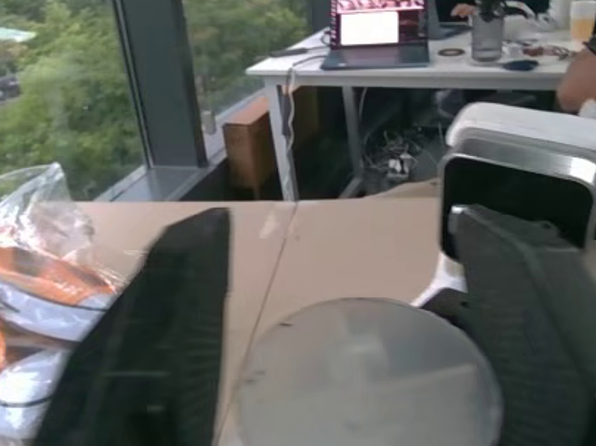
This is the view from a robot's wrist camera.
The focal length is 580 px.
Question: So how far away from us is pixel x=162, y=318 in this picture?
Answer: ~7.1 cm

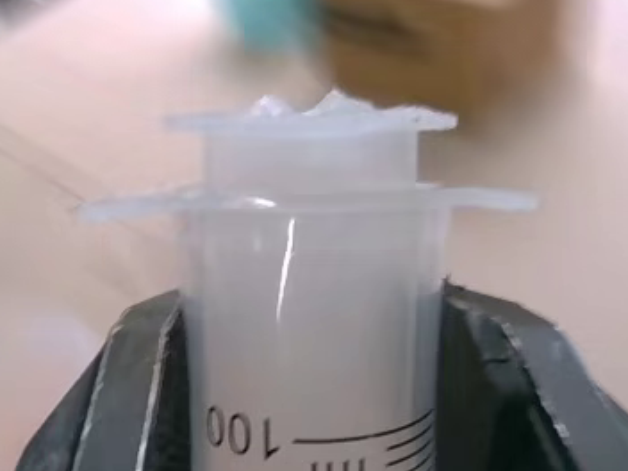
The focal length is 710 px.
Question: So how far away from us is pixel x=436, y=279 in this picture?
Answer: ~9.0 cm

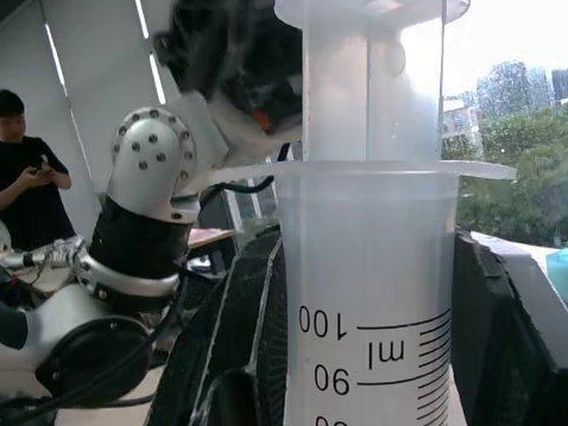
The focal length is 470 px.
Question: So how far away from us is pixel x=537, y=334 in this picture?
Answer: ~5.8 cm

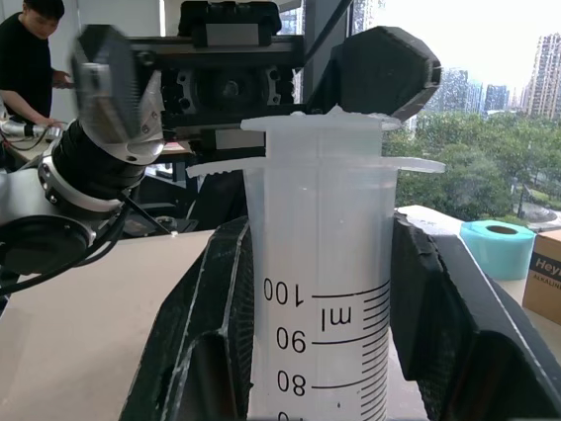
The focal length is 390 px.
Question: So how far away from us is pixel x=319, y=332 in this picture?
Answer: ~8.3 cm

